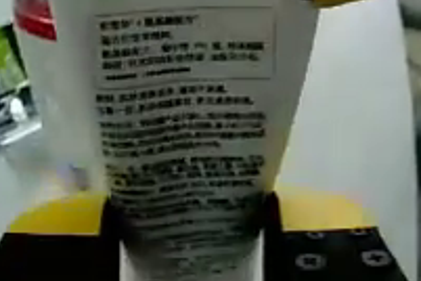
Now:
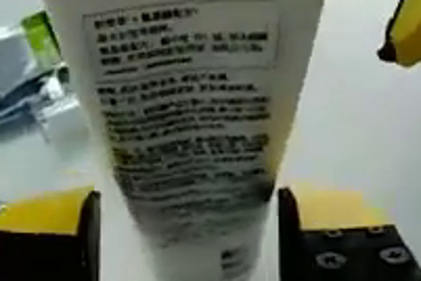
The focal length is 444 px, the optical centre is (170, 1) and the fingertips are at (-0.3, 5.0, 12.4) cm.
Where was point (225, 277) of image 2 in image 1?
out of view
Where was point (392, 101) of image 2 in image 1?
[360, 125]
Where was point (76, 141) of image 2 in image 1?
[38, 168]
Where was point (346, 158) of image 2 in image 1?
[317, 175]
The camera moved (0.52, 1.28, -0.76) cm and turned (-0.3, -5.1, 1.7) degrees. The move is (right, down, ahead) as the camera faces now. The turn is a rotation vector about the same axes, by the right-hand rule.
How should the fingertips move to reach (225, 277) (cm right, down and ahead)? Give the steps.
In image 1: out of view, so can't triangulate
Depth: about 14.7 cm
Right of the camera: about 2.1 cm
Down from the camera: about 10.7 cm
From the fingertips = (right, down, depth) - fingertips = (2.1, 10.7, 14.7) - (-0.3, 5.0, 12.4) = (2.4, 5.7, 2.3) cm
Between the fingers? no
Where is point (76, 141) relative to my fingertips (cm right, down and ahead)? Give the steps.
In image 1: (38, 168)
Lens distortion: too large to triangulate
Depth: about 25.2 cm
Right of the camera: about -5.6 cm
Down from the camera: about 8.4 cm
From the fingertips = (right, down, depth) - fingertips = (-5.6, 8.4, 25.2) - (-0.3, 5.0, 12.4) = (-5.3, 3.4, 12.8) cm
Between the fingers? no
